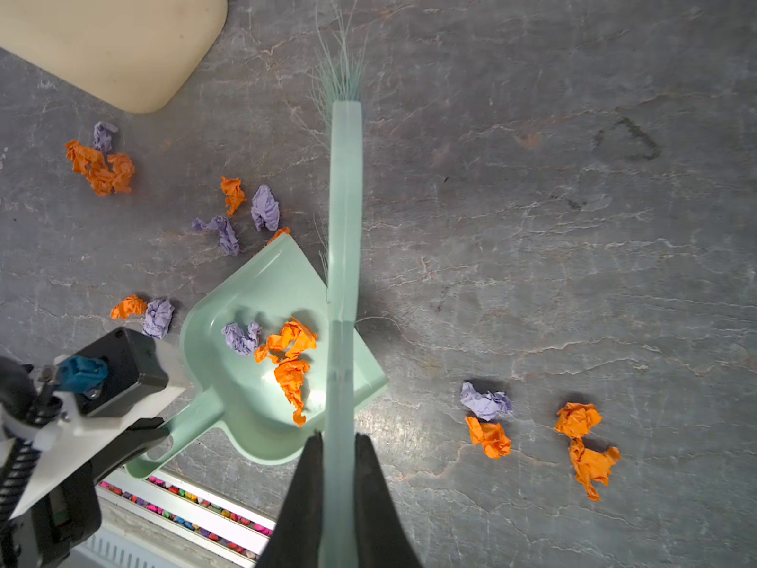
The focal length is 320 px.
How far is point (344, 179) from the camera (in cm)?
10.0
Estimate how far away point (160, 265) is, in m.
0.372
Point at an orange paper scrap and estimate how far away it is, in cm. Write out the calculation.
Pixel: (133, 306)
Opposite edges: (112, 310), (146, 303)
Span in pixels = √((146 - 112)² + (310 - 303)²) = 35 px
True span ≈ 3.8 cm
Depth = focal length · true span / span in pixels = 320 · 3.8 / 35 = 34.7 cm
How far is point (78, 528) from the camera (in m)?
0.167
